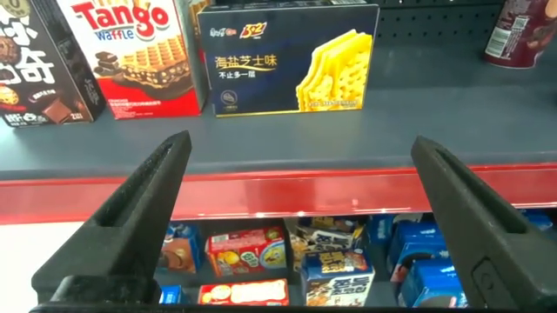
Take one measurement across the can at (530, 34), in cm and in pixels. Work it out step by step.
Physical size ≈ 6.4 cm
Edges: (498, 20), (548, 42)
Apparent size = sqrt((548 - 498)^2 + (42 - 20)^2) = 55 px
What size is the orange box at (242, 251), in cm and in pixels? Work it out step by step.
Physical size ≈ 14.0 cm
Edges: (207, 256), (284, 246)
Apparent size = sqrt((284 - 207)^2 + (256 - 246)^2) = 78 px
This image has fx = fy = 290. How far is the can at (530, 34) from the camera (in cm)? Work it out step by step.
Depth = focal length * physical size / apparent size = 290 * 6.4 / 55 = 33.7 cm
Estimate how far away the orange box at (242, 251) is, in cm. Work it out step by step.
Depth = focal length * physical size / apparent size = 290 * 14.0 / 78 = 52.1 cm
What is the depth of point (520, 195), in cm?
24.1
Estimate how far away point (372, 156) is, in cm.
23.5
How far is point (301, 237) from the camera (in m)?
0.48
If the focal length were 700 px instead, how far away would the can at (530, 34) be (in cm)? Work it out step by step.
Depth = focal length * physical size / apparent size = 700 * 6.4 / 55 = 81.5 cm
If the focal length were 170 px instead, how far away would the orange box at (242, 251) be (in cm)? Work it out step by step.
Depth = focal length * physical size / apparent size = 170 * 14.0 / 78 = 30.5 cm
